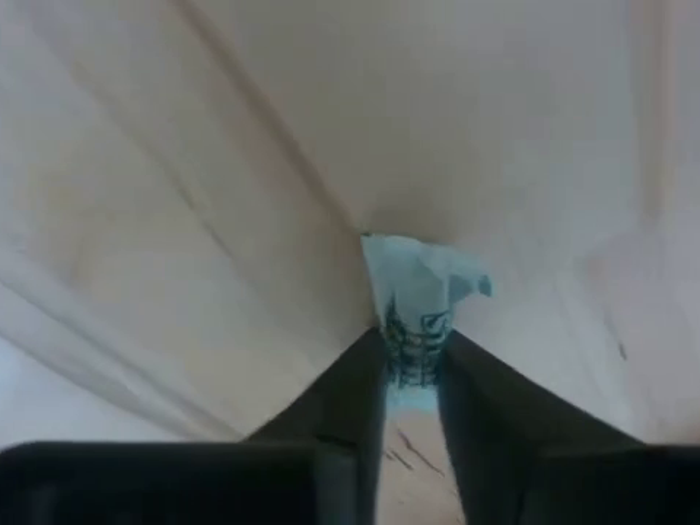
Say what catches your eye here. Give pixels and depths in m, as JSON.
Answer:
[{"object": "table", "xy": [117, 175], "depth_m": 0.080}]

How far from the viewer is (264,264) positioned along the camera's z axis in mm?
93

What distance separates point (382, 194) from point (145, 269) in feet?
0.154

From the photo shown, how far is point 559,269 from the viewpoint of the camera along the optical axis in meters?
0.101

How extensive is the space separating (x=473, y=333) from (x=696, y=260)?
53mm

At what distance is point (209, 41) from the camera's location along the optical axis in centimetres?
6.9

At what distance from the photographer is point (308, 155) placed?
0.081 metres

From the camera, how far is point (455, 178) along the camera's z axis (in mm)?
86

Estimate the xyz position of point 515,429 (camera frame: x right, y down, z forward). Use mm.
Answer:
(22, 22, 62)

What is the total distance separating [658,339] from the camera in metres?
0.118

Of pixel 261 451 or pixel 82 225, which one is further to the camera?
pixel 82 225

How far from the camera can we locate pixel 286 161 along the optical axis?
8.1 cm

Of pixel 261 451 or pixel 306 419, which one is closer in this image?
pixel 261 451

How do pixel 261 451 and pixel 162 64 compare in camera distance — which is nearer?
pixel 261 451

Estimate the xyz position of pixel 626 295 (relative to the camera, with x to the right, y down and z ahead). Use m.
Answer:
(0.064, 0.008, 0.107)

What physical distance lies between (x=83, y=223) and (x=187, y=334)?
0.030 metres

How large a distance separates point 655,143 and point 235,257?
0.267 ft

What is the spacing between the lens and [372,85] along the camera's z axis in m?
0.075
